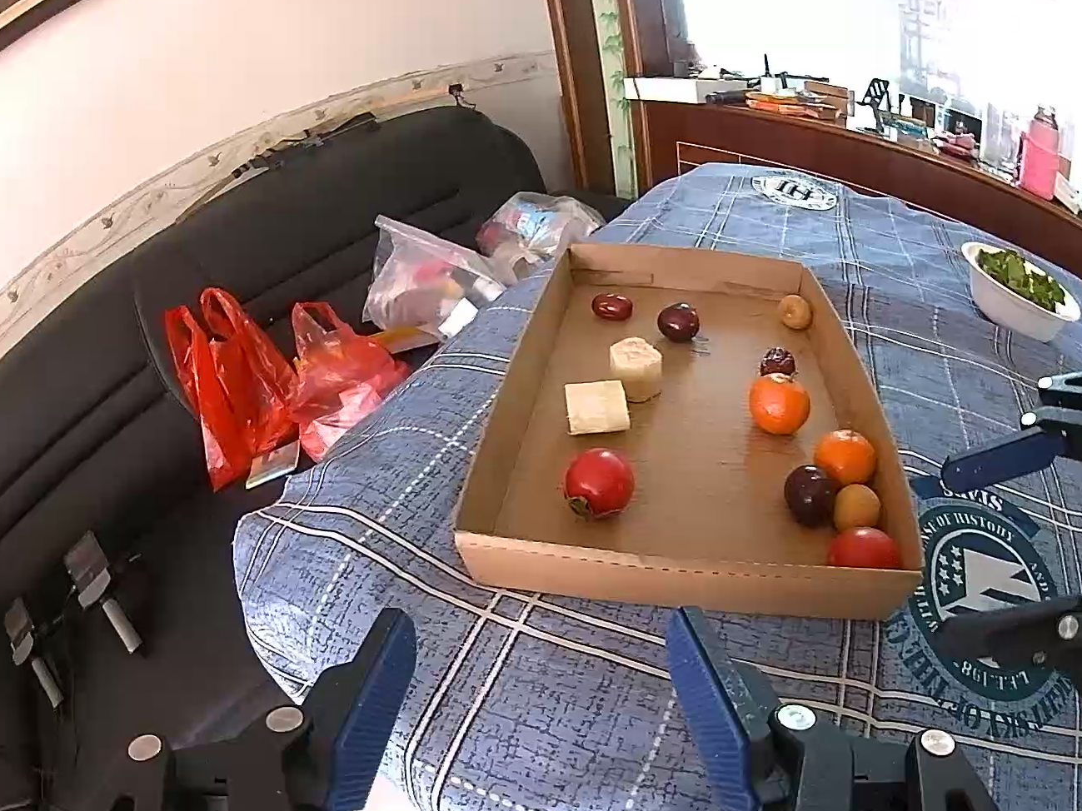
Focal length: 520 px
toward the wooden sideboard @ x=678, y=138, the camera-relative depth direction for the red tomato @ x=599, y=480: farther
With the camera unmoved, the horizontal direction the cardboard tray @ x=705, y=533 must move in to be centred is left.
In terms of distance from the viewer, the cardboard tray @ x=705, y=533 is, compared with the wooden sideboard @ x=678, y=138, closer.
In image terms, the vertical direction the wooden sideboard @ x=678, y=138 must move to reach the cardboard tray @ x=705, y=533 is down.
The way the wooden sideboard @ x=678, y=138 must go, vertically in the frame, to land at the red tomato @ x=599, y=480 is down.
